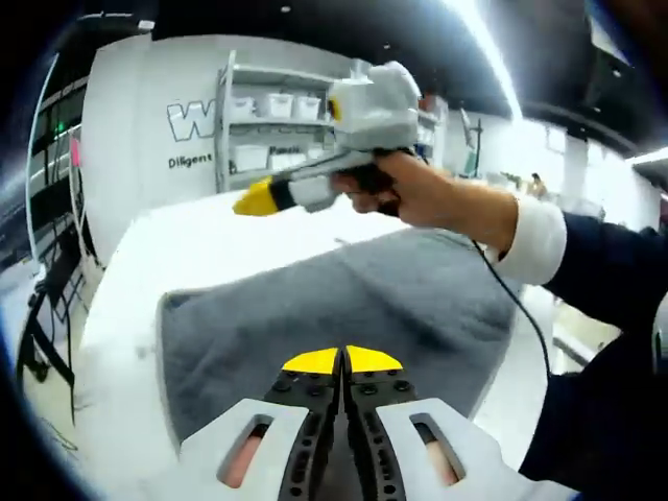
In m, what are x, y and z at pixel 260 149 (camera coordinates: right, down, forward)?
(-0.839, -1.088, 2.123)

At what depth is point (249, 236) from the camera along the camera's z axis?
0.462m

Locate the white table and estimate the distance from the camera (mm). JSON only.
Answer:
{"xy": [198, 251], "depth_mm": 390}

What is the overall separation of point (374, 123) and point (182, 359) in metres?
0.285

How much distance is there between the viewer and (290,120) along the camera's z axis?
6.308 feet

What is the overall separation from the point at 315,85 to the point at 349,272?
276.5 centimetres

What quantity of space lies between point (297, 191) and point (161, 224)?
2.050ft

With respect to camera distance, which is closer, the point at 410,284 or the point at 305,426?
the point at 305,426

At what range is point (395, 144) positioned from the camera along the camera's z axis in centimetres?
16.8

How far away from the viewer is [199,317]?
0.753 ft

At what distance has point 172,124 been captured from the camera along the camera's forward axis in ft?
5.199

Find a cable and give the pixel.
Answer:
[534,323]

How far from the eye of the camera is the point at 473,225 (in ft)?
0.641

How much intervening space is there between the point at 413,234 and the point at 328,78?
2427 millimetres

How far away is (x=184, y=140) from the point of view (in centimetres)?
176.7

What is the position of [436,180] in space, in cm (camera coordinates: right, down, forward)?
(9.0, -6.5, 18.2)

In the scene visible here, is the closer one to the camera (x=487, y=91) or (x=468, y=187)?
(x=468, y=187)

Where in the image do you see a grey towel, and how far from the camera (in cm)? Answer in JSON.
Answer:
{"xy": [344, 303], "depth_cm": 27.9}

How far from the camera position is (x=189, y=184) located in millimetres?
2011

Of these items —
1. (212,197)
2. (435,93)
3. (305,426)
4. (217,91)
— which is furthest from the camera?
(435,93)
